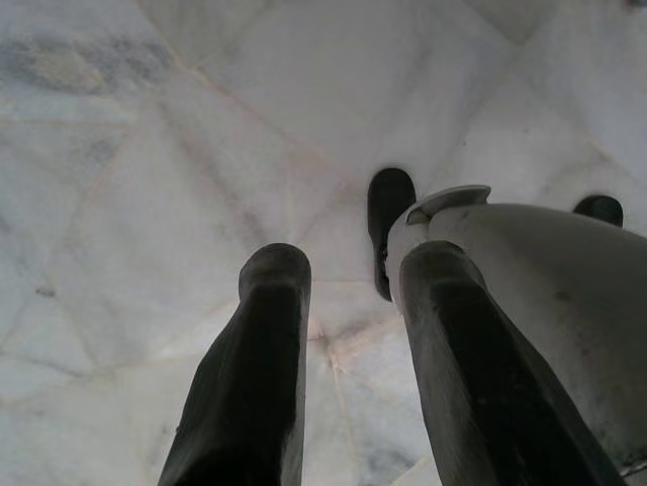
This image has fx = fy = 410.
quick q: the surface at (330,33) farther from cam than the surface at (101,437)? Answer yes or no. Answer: No.
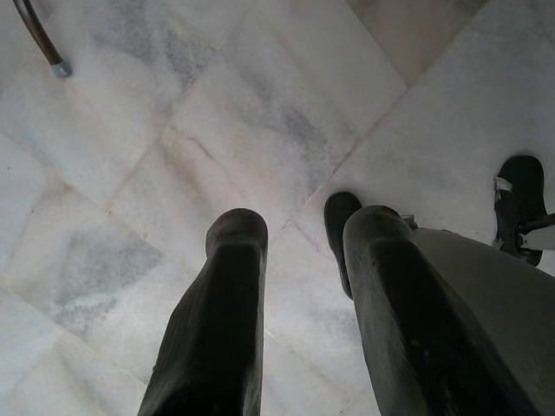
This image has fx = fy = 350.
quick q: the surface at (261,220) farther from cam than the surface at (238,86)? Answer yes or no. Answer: No.
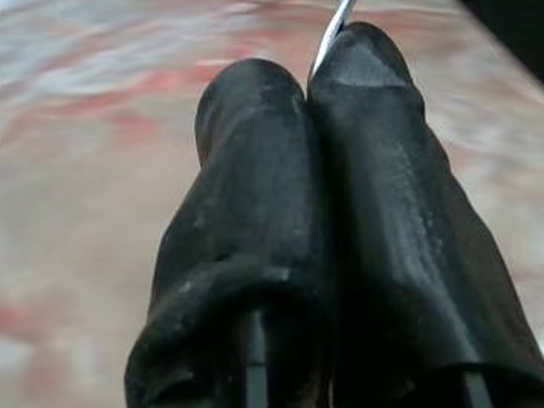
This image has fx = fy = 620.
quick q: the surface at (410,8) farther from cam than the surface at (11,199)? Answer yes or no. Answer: Yes.
